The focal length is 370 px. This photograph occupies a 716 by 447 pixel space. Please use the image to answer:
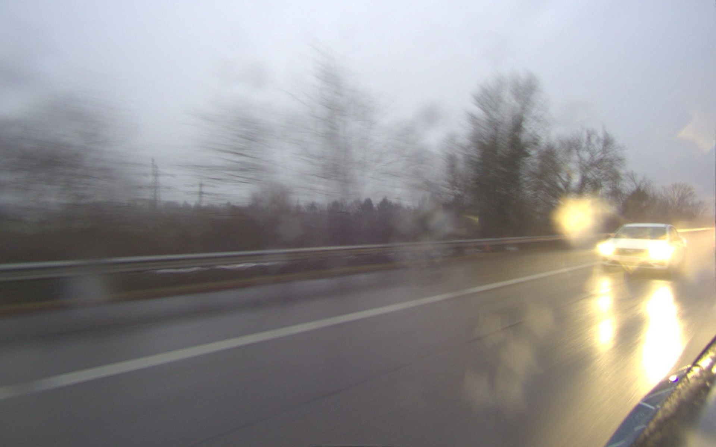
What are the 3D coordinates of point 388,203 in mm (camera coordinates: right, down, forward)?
(1629, -710, 16921)

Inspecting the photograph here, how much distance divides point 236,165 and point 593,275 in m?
12.1

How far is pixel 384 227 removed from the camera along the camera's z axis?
55.2 feet

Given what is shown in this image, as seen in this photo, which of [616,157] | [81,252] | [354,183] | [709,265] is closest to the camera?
[81,252]

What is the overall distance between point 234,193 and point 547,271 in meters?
10.4

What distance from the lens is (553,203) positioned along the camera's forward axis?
114 ft

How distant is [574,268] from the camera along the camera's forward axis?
1225 cm

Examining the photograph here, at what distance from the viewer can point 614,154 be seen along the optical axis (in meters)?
38.3

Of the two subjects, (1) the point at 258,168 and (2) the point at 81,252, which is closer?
(2) the point at 81,252

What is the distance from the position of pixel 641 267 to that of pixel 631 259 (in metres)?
0.33

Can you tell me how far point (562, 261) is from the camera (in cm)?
1385

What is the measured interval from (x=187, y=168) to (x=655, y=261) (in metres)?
14.8

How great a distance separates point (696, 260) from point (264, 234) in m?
16.4

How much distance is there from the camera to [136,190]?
46.4 ft

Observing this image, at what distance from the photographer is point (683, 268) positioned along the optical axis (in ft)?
38.2

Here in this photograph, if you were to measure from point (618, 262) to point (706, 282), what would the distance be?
2432 mm

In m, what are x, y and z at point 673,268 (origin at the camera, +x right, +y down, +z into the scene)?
(9.25, 1.38, 10.70)

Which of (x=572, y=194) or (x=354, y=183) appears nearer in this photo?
(x=354, y=183)

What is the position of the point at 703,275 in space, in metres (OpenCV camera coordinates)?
(9.85, 1.53, 10.42)

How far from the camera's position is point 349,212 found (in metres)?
19.3

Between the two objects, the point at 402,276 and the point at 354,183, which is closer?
the point at 402,276

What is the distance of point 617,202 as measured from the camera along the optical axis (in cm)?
4304

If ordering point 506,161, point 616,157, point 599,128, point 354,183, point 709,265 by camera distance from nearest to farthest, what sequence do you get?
1. point 709,265
2. point 354,183
3. point 506,161
4. point 616,157
5. point 599,128
